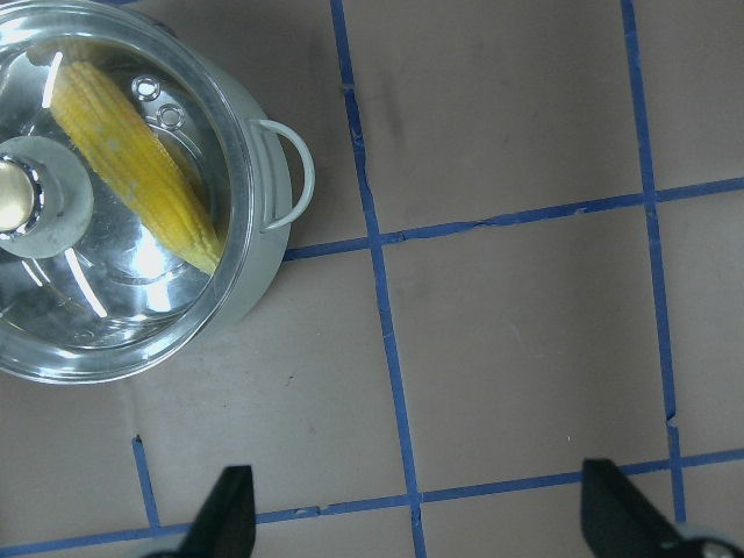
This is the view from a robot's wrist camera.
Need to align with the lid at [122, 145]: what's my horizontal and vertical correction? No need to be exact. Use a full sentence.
The planar move that aligns the end effector with the lid at [122, 145] is 189 mm left and 131 mm up.
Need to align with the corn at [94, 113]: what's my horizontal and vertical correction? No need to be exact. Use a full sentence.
The planar move that aligns the end effector with the corn at [94, 113] is 207 mm left and 153 mm up.
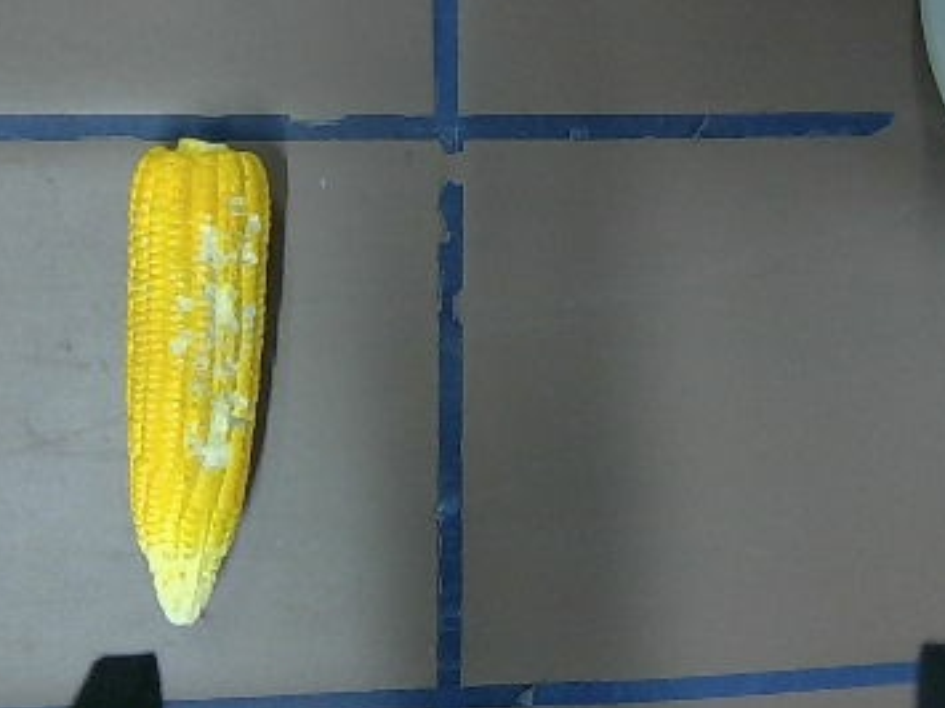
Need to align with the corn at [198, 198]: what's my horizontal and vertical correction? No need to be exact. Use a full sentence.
The planar move that aligns the end effector with the corn is 98 mm left and 41 mm up.
